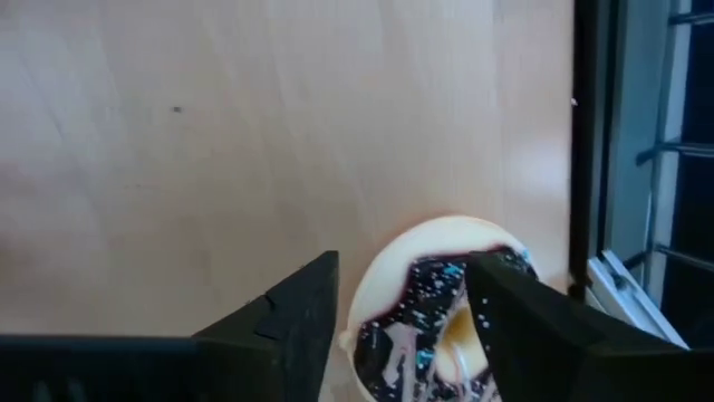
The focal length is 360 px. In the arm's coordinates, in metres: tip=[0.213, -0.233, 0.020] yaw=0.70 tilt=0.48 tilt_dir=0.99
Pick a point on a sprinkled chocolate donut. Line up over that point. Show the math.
Sprinkled chocolate donut: pixel (430, 317)
Spot straight below the gripper: (359, 245)
Gap right in the image ≈ 0.009 m
Gap up in the image ≈ -0.016 m
Image right, in the arm's axes = (cos(yaw), sin(yaw)) = (cos(0.70), sin(0.70)) = (0.765, 0.644)
Image up, in the arm's axes = (-sin(yaw), cos(yaw)) = (-0.644, 0.765)
Move = gap right * image right + gap up * image up = 0.009 * (0.765, 0.644) + (-0.016) * (-0.644, 0.765) = (0.017, -0.006) m
Target = tip + move = (0.213, -0.233) + (0.017, -0.006) = (0.230, -0.239) m
Distance to move = sqrt(0.017^2 + (-0.006)^2) = 0.018 m
Lined up before the move (within 0.02 m)? 0.018 < 0.02, so yes
